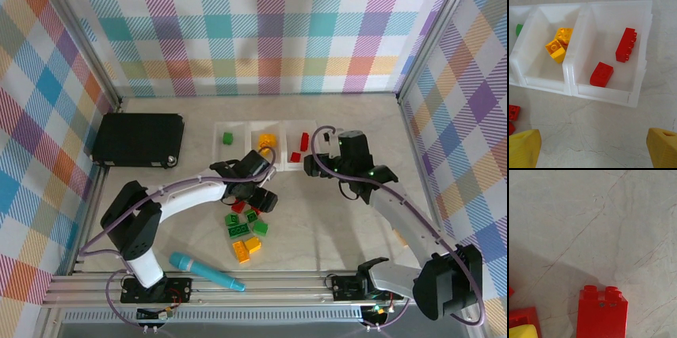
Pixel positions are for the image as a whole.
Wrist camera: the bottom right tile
> what sideways move puts the gripper in line with the red brick at x=601, y=323? A rough figure will do.
Left by 8 millimetres
